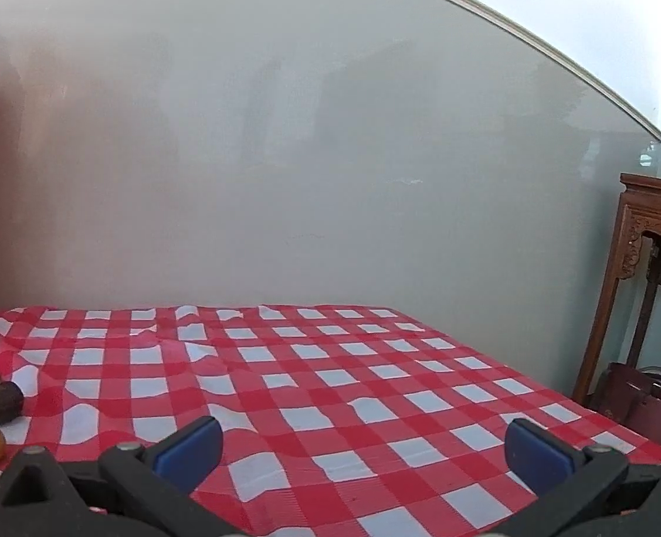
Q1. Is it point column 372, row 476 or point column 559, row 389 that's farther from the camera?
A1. point column 559, row 389

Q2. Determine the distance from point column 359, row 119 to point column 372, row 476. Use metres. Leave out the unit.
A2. 0.499

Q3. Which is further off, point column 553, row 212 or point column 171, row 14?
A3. point column 553, row 212

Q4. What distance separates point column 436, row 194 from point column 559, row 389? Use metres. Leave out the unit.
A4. 0.639

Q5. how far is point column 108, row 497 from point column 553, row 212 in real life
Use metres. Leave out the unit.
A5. 0.916

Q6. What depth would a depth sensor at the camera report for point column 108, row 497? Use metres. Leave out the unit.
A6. 0.074

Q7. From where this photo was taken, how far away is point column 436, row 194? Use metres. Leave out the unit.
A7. 0.684

